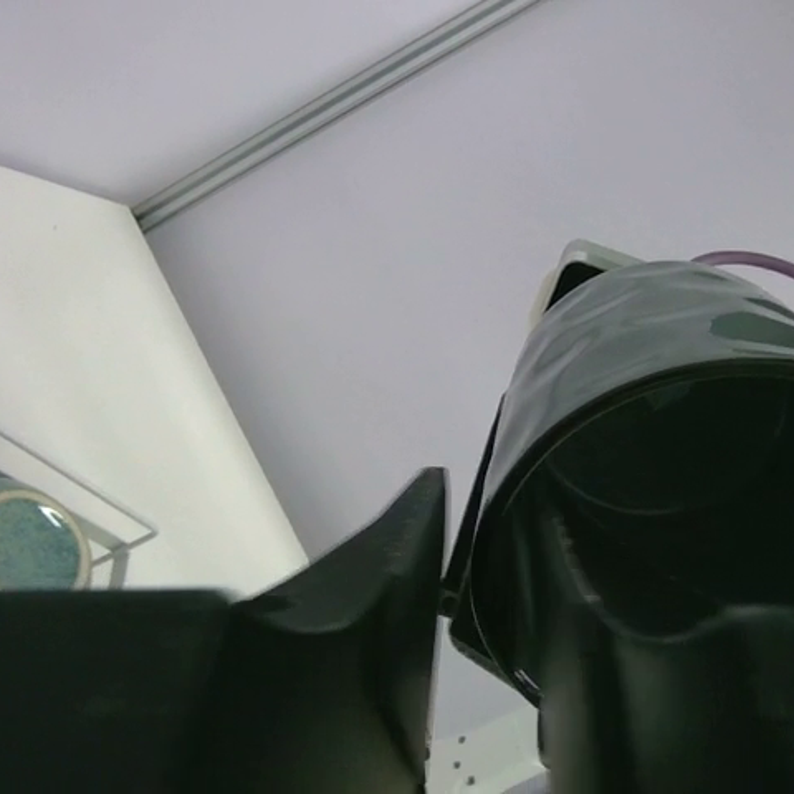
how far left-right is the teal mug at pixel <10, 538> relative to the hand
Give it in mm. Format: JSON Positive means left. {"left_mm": 252}
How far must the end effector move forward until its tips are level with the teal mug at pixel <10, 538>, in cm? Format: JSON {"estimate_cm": 7.8}
